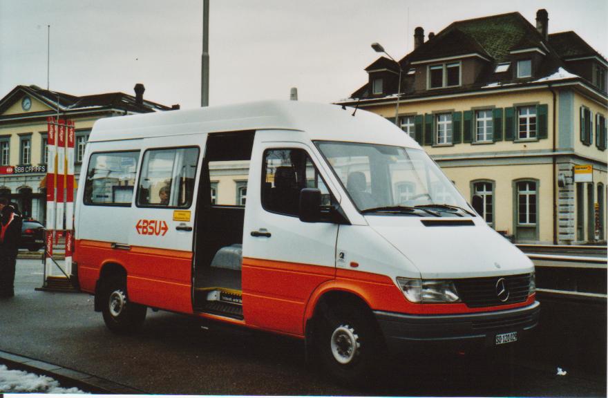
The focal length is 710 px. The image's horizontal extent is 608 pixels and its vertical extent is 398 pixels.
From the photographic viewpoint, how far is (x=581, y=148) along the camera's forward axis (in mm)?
7984

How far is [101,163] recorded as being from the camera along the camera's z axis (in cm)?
874

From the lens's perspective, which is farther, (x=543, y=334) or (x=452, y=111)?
(x=452, y=111)

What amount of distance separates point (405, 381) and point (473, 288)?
1110mm

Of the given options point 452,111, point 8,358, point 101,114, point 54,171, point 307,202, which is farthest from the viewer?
point 452,111

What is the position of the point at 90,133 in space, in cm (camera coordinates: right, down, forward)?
(-272, -83, 905)

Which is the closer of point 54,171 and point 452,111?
point 54,171

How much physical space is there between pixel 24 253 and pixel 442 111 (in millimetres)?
18426

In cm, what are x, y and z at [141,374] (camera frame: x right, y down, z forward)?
(-142, 153, 620)

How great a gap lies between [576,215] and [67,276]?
8.42 metres

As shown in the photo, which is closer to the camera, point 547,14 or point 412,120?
point 547,14

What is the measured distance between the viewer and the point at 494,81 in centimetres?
2831

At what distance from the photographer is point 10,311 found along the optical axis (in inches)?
395

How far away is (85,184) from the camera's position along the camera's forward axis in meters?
8.91

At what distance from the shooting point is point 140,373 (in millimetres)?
6227

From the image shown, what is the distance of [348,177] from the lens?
19.6 feet

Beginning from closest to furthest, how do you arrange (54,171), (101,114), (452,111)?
(101,114), (54,171), (452,111)

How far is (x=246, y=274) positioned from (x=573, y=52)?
16.6 feet

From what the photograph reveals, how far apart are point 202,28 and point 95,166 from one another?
87.2 inches

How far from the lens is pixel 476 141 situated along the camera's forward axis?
2930cm

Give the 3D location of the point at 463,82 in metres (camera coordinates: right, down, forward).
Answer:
(6.54, -4.76, 29.05)

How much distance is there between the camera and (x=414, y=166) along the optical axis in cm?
647

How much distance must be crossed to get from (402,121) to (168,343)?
2709 centimetres
